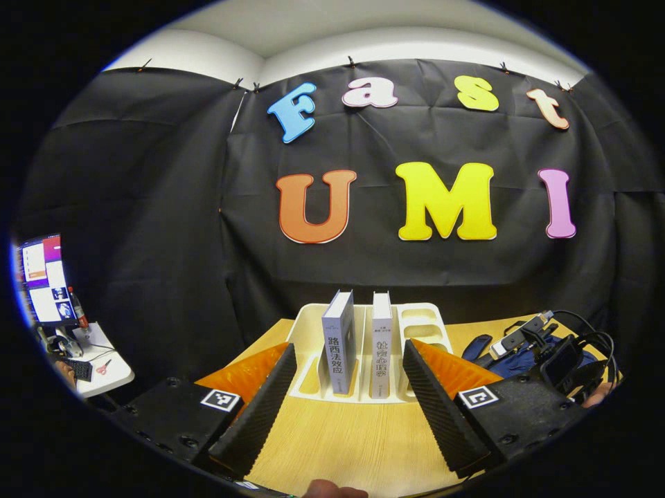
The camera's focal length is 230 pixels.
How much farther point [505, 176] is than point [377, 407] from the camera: 25 centimetres.
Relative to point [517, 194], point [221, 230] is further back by 25 centimetres.
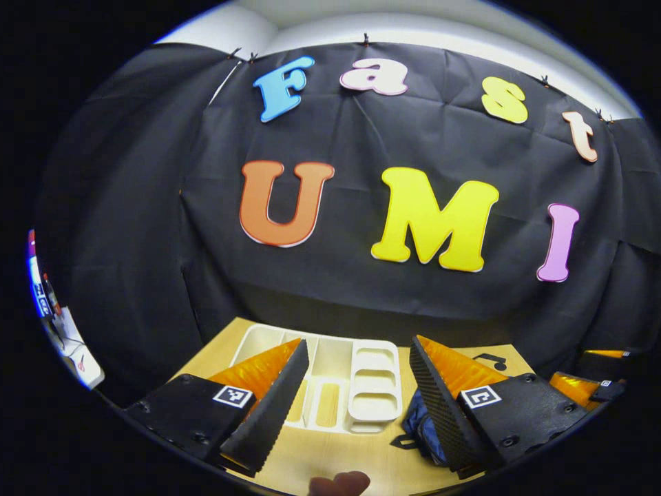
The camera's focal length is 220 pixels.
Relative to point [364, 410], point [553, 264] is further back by 15 centimetres.
